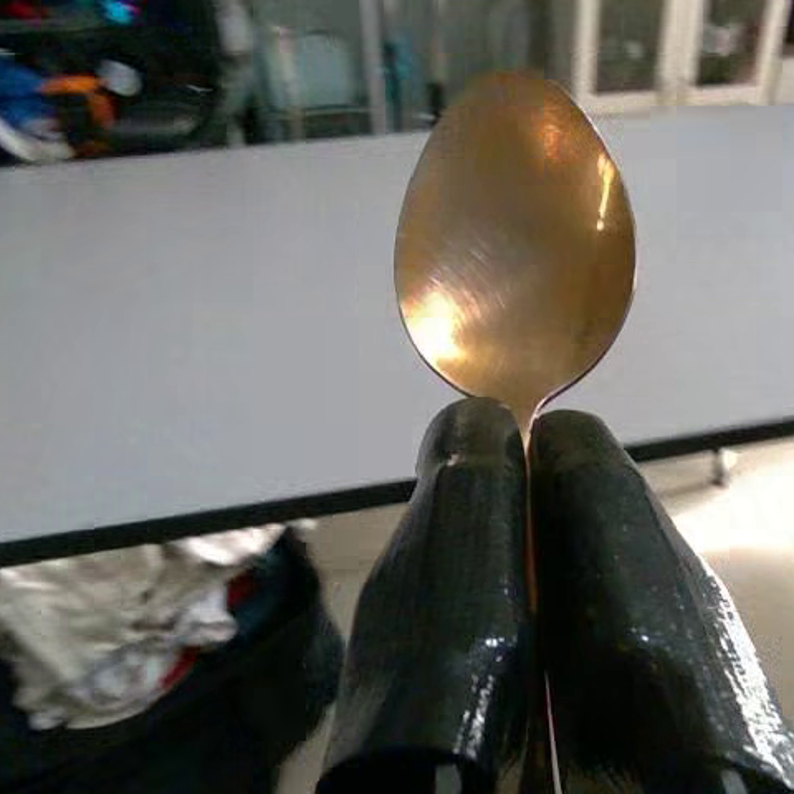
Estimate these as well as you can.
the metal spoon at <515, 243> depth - 4.7 inches.
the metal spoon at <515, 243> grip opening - 1.8 inches.
